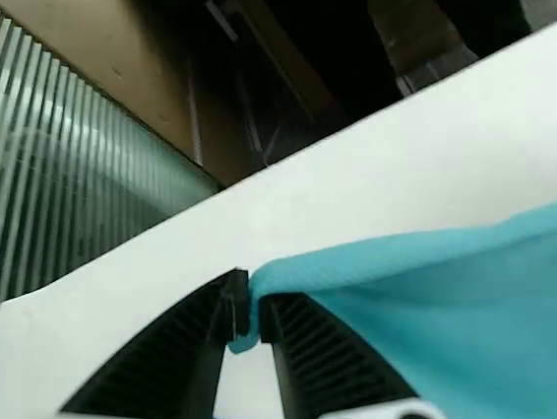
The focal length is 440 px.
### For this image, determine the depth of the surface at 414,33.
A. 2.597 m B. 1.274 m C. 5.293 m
B

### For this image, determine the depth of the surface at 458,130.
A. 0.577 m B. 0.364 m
B

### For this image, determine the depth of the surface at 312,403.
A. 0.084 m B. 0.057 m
A

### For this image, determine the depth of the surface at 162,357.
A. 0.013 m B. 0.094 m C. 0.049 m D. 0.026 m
B

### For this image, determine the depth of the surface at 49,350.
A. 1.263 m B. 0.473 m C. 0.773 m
B

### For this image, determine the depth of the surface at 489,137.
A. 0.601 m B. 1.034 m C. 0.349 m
C

